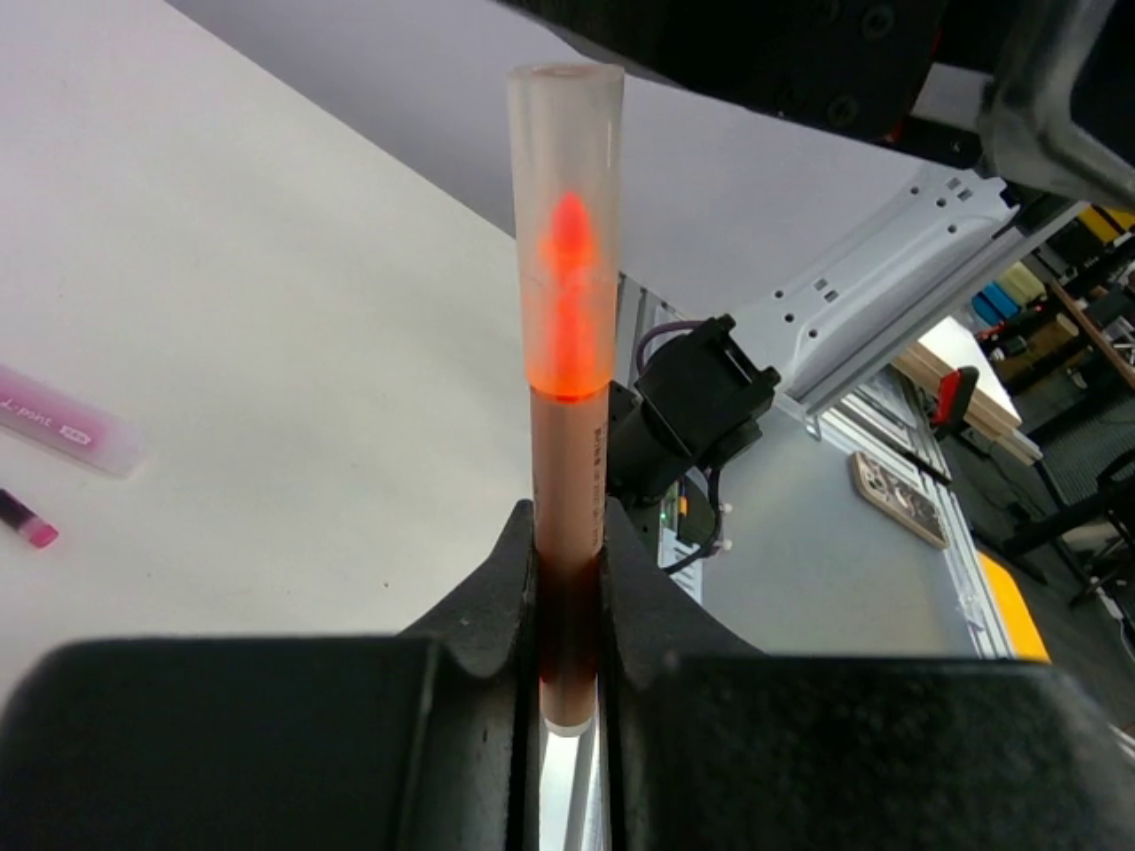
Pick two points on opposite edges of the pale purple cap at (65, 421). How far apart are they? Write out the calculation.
Real span ≈ 2.5 cm
Endpoints: (53, 449), (76, 399)
Apparent span = √((76 - 53)² + (449 - 399)²) = 55 px
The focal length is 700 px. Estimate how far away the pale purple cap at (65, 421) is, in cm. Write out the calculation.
Depth = focal length × real span / apparent span = 700 × 2.5 / 55 = 31.8 cm
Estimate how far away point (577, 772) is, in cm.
38.2
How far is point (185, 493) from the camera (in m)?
0.35
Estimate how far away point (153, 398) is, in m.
0.37
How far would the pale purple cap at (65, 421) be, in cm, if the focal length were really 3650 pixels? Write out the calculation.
Depth = focal length × real span / apparent span = 3650 × 2.5 / 55 = 165.9 cm
